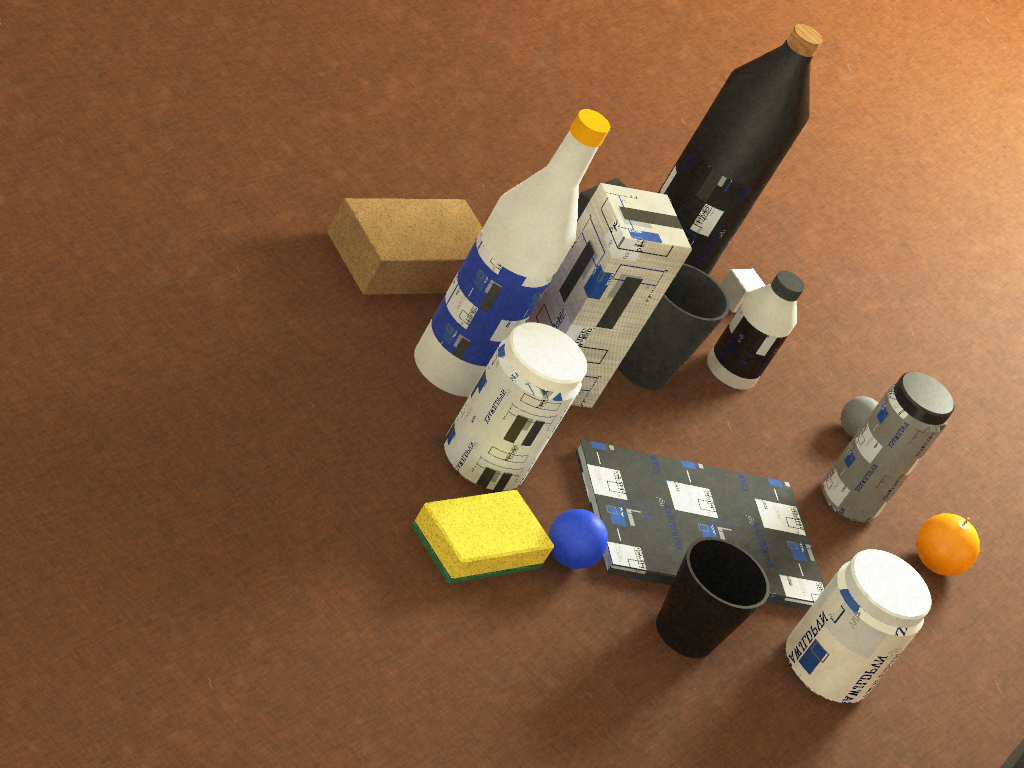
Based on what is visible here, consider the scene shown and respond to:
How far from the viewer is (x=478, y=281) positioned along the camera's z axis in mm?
2252

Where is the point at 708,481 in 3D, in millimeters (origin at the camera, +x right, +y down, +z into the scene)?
(183, 91, 2373)

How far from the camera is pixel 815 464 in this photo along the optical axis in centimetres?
248.8

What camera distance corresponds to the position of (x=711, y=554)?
220.8cm

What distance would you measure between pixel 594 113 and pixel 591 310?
20.2 centimetres

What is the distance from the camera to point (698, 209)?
8.264 feet

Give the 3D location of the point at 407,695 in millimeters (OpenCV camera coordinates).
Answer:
(-83, 247, 2023)

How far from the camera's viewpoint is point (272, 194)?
2.422m

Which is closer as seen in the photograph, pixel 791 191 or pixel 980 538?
pixel 980 538

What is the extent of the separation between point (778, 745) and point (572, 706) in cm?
19.7

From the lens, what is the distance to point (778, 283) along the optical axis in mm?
2462

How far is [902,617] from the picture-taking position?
217.3 centimetres

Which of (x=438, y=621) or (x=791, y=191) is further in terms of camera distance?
(x=791, y=191)

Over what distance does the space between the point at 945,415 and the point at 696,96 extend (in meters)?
0.675

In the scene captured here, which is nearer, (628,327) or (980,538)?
(628,327)

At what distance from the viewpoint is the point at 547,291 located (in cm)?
235.0

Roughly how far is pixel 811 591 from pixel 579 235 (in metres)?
0.386
